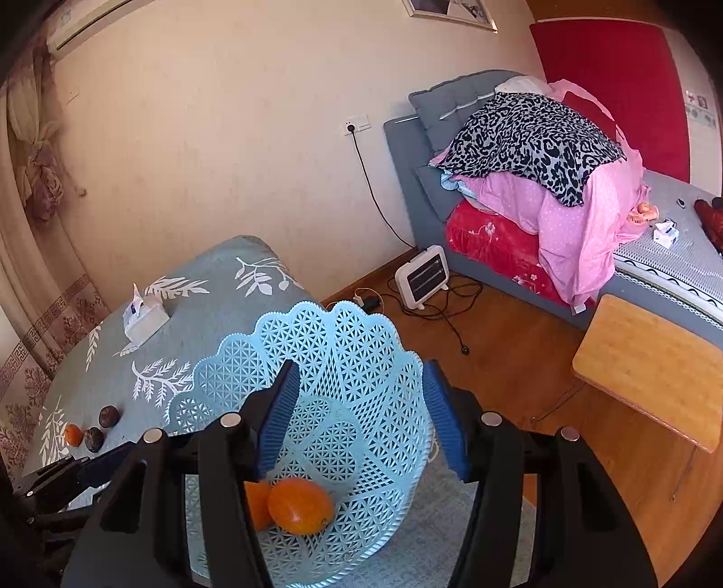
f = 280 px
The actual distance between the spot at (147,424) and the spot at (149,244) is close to 43.3 inches.
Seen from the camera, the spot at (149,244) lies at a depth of 39.3 inches.
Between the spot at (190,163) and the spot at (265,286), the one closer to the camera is the spot at (265,286).
